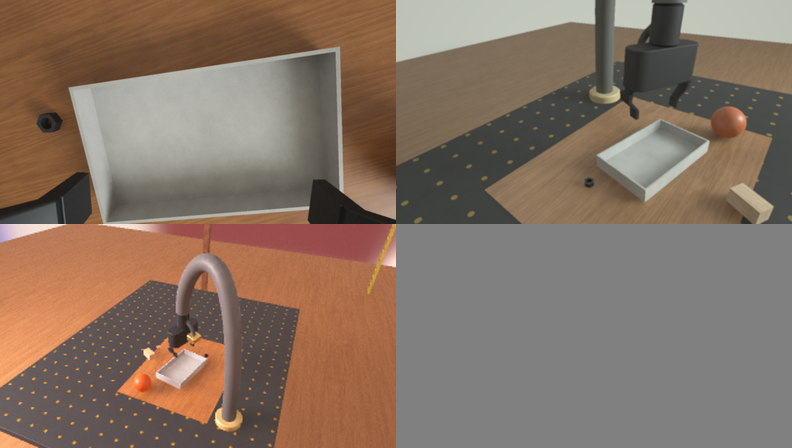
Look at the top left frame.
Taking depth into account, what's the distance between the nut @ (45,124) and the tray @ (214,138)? It comes to 15.0 cm.
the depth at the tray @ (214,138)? Roughly 18.3 cm.
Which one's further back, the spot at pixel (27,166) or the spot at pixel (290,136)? It would be the spot at pixel (27,166).
